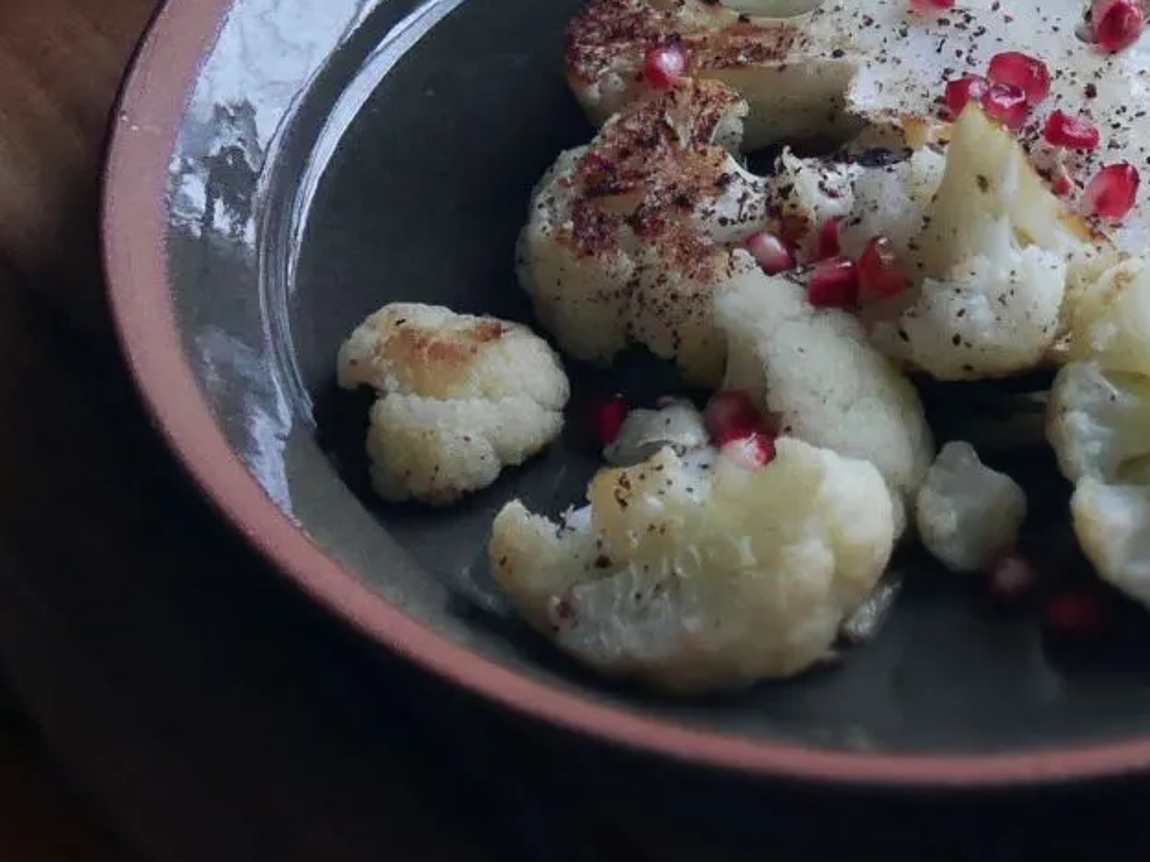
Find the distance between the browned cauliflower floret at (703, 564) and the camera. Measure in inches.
19.7

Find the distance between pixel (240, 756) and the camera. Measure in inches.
20.4

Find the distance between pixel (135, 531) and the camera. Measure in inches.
21.5

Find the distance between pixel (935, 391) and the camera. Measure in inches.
21.4

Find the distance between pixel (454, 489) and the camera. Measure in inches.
21.0

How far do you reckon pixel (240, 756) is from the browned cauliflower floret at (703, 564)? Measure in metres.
0.083

